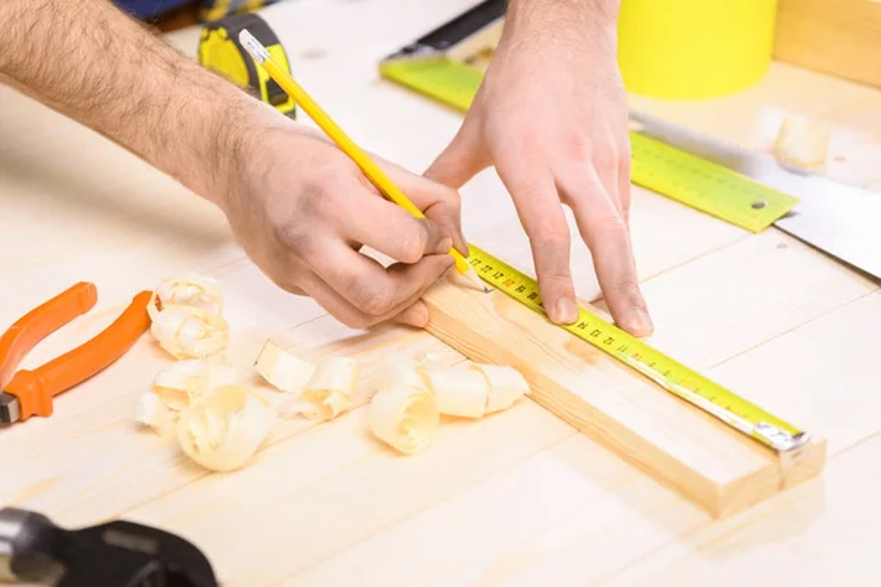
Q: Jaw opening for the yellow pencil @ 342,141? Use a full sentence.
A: From the image, the width of the yellow pencil @ 342,141 is estimated at 0.6 centimeters.
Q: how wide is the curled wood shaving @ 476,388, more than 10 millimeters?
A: yep
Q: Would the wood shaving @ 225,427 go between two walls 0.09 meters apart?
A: yep
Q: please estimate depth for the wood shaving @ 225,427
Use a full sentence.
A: In camera coordinates, the wood shaving @ 225,427 has a depth of 78.6 centimeters.
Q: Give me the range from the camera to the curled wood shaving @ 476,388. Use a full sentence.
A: The estimated depth of the curled wood shaving @ 476,388 from the camera is 81.1 centimeters.
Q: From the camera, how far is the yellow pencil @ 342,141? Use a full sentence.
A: In camera coordinates, the yellow pencil @ 342,141 has a depth of 87.9 centimeters.
